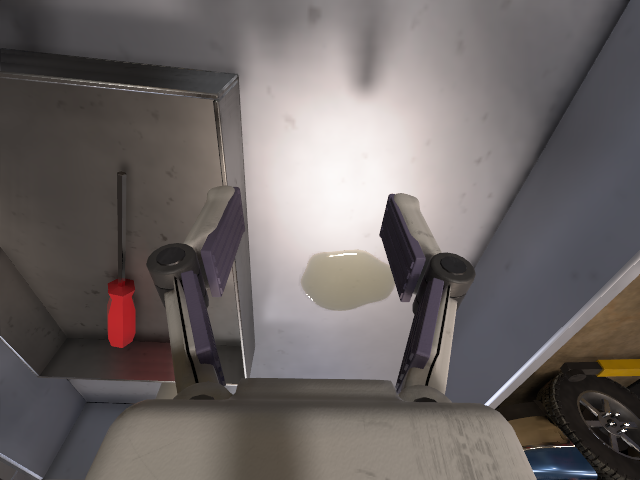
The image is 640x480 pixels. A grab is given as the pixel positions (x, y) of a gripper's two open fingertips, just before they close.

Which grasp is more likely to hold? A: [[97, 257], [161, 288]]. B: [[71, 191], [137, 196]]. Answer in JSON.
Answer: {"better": "A", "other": "off_balance"}

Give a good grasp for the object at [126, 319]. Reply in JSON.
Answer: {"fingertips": [[109, 267], [141, 274]]}

